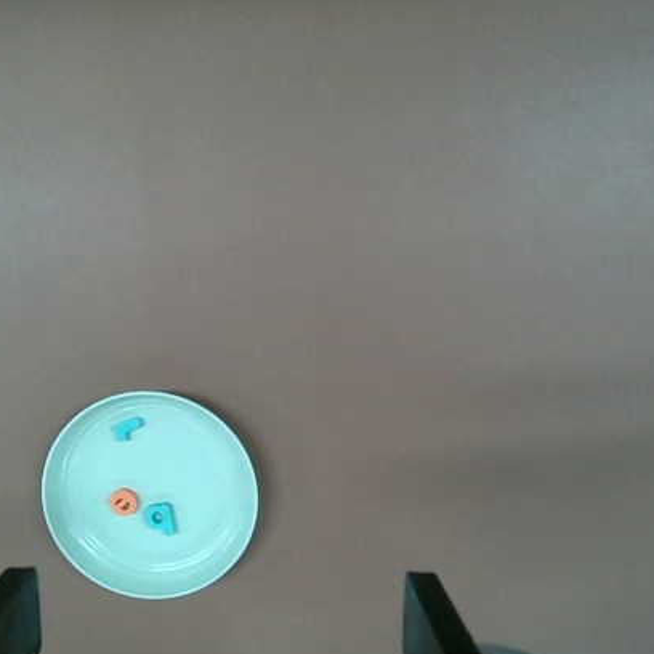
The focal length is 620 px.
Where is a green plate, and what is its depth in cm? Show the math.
Pixel: (82, 524)
Endpoints: (42, 495), (258, 495)
Size in pixels = 258 - 42 = 216 px
Actual size ≈ 19.9 cm
Depth = focal length * actual size / size in pixels = 620 * 19.9 / 216 = 57.1 cm
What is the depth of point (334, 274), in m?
0.555
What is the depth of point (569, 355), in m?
0.561
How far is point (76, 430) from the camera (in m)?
0.563
